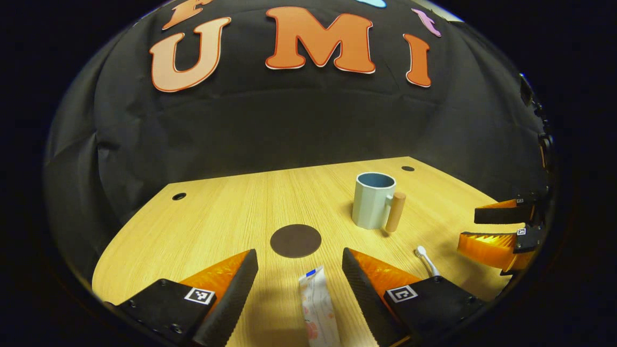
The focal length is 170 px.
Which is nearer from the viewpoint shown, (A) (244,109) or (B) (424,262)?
(B) (424,262)

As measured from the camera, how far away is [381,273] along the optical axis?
3.52 inches

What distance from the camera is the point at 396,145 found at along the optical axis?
0.634m

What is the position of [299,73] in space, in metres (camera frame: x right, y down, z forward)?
(-0.021, -0.325, 0.410)

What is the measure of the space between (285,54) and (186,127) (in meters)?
0.384

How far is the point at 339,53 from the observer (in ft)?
1.267

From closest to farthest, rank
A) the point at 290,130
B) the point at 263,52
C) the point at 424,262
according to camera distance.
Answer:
the point at 424,262 < the point at 263,52 < the point at 290,130

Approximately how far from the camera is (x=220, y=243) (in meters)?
0.263

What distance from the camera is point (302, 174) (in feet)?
1.773

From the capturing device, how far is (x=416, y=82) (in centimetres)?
48.8

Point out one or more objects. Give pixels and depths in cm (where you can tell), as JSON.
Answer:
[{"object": "wooden desktop", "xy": [233, 218], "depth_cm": 33.8}, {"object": "round dark coaster", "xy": [295, 240], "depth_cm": 27.4}, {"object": "white toothpaste tube", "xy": [319, 313]}, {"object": "pale blue cup", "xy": [373, 200], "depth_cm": 26.6}]

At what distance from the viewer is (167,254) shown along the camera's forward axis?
208 millimetres

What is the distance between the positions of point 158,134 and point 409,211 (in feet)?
2.525

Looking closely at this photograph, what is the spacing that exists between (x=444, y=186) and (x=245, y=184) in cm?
63.3

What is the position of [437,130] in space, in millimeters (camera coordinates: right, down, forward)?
(558, -213, 566)

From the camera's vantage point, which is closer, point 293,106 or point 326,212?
point 326,212

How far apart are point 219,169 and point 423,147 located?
2.723 feet

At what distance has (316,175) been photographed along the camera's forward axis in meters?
0.528
